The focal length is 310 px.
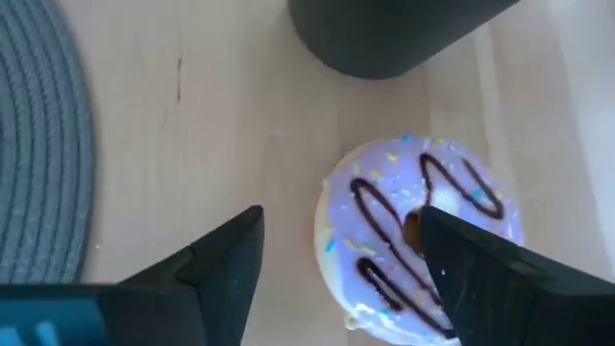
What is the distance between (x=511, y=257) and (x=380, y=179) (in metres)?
0.053

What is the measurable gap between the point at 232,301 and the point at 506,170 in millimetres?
153

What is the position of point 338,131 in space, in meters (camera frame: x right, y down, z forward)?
(0.015, -0.020, 0.149)

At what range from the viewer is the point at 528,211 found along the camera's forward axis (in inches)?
6.20

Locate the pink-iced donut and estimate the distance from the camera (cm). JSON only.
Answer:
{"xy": [373, 223], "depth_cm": 11.1}

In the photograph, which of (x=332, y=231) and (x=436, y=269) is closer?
(x=436, y=269)

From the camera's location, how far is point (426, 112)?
160 millimetres

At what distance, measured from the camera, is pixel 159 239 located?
0.124 m

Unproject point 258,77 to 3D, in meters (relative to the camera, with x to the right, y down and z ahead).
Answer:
(-0.023, -0.045, 0.148)

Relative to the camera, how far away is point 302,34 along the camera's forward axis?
15.2cm

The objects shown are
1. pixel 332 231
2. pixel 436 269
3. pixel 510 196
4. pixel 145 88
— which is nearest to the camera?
pixel 436 269

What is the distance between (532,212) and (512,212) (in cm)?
5.0

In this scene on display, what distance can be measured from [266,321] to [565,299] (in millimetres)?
104

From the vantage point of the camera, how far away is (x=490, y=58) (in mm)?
176

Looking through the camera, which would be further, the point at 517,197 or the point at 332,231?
the point at 517,197

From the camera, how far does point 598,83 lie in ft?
0.614

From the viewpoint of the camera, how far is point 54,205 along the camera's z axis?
11.9 centimetres

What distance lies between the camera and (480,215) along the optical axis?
118 mm
